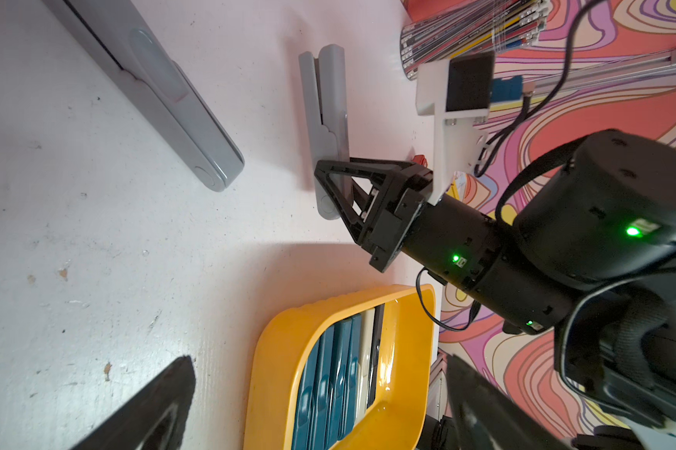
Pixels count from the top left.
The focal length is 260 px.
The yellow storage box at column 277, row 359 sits 0.122 meters from the gripper's fingertips.
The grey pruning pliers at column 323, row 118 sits 0.209 meters from the gripper's fingertips.
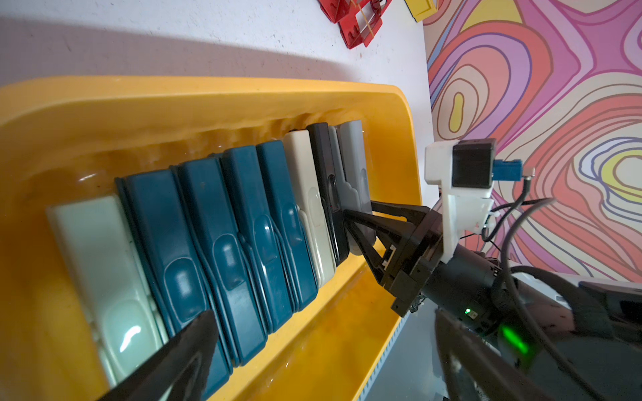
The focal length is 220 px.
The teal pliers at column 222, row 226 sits 0.089 meters from the gripper's fingertips.
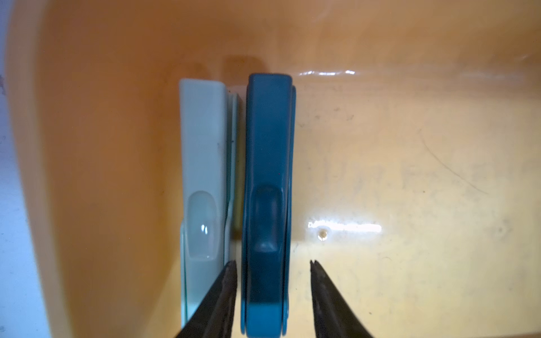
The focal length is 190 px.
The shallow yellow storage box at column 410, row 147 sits 0.113 meters from the gripper's fingertips.
